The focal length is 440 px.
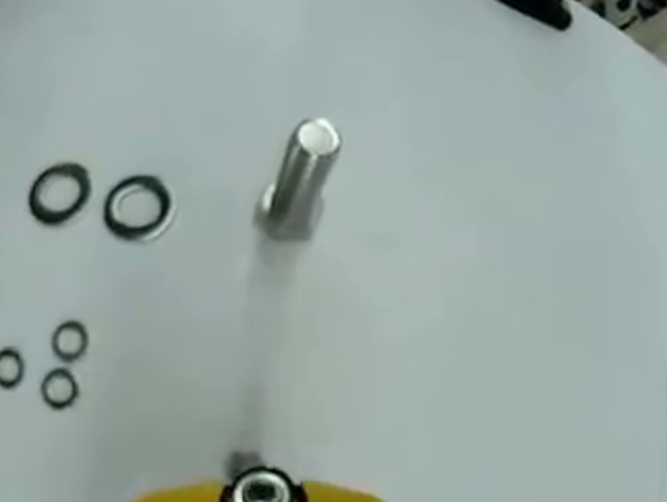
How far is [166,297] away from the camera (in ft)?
0.609

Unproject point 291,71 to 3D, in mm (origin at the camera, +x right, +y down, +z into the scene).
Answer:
(-22, -109, 252)

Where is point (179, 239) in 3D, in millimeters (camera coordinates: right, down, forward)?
(-72, -6, 197)

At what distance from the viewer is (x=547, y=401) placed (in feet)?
0.722

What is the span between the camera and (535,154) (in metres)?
0.284

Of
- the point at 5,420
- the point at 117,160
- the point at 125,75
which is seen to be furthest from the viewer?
the point at 125,75

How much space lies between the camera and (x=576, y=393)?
228mm

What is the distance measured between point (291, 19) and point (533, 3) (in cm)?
26.0

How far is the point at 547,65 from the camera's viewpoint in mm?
338

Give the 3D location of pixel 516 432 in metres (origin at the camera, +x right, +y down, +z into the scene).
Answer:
(0.103, 0.093, 0.208)

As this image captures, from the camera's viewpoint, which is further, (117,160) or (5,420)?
(117,160)

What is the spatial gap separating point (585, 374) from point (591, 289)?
0.185ft

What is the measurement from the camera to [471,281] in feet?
0.757

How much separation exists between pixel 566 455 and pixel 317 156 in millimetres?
215

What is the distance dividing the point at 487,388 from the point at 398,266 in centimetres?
7.9

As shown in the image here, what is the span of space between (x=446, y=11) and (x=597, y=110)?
0.161 m

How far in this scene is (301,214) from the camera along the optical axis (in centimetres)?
19.5

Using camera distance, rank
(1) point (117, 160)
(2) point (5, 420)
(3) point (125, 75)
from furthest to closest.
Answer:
1. (3) point (125, 75)
2. (1) point (117, 160)
3. (2) point (5, 420)

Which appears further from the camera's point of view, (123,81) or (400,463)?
(123,81)

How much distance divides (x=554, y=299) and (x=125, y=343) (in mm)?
237

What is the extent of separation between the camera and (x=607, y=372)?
241 mm

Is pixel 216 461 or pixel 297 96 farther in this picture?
pixel 297 96

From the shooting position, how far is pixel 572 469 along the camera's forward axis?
211 millimetres
